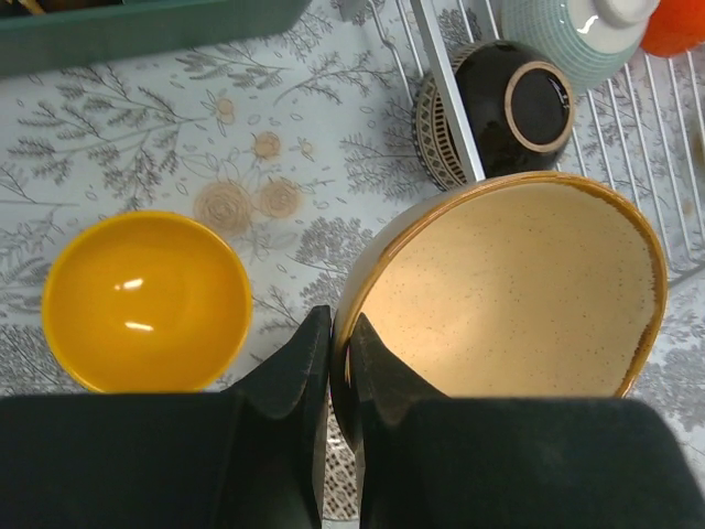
How far away does pixel (339, 479) sit from the point where this was shot (centimetres)? Leave out the unit. 31.8
Distance, pixel (658, 86) to pixel (274, 162) (centimetres)? Leave out the unit. 38.9
Would you say pixel (412, 367) or pixel (90, 160) is farther from the camera? pixel (90, 160)
depth from camera for pixel (478, 100)
(Unit: centimetres) Leave out the unit. 25.4
Which object lies further away from the lens, pixel (274, 162) or pixel (658, 86)? pixel (658, 86)
What depth would a depth sensor at the camera report for pixel (469, 164) (centimetres)? Leave out the unit. 25.8
For the log: distance between pixel (412, 367) and pixel (478, 100) (centimetres)? Leave out the unit. 17.0
What is the distance between pixel (90, 160) and pixel (339, 479), measured point to point (centimetres)? Leave out the unit. 28.1
